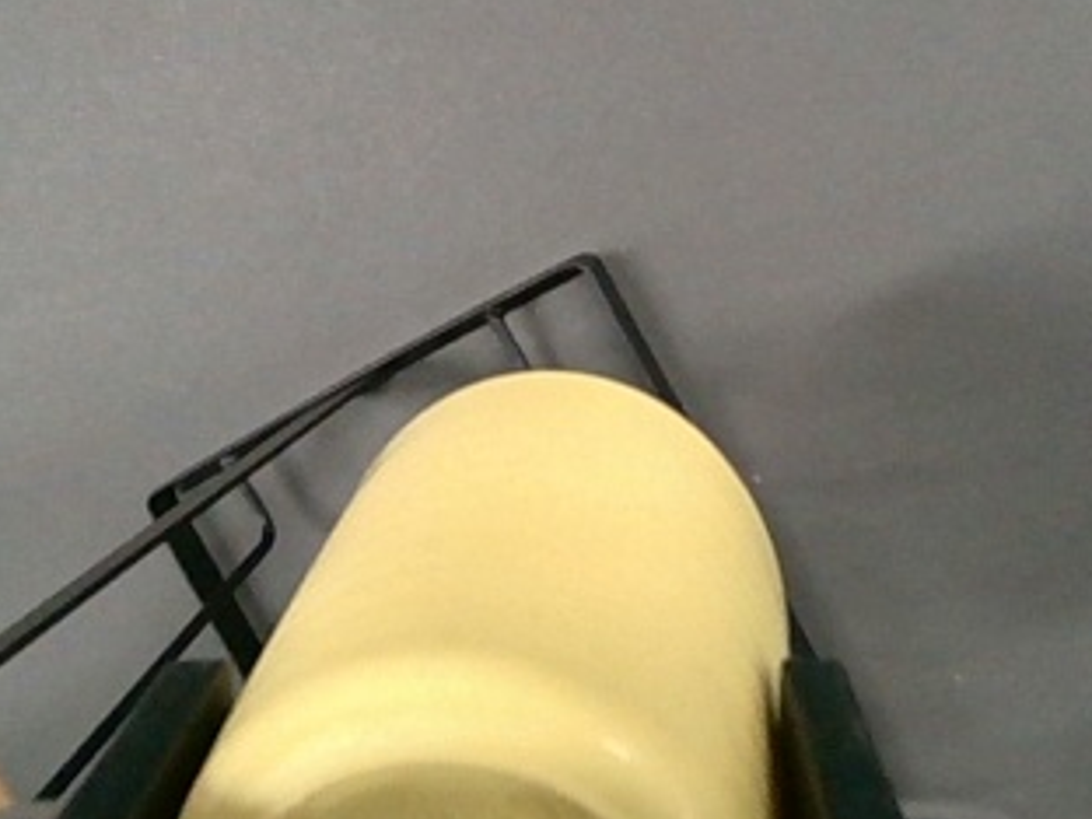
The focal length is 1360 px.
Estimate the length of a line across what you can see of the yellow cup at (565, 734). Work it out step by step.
True size ≈ 5.3 cm
Endpoints: (225, 734), (768, 734)
Size in the image = 768 - 225 = 543 px
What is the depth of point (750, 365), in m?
0.317
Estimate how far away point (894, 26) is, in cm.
29.9
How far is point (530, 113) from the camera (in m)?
0.318
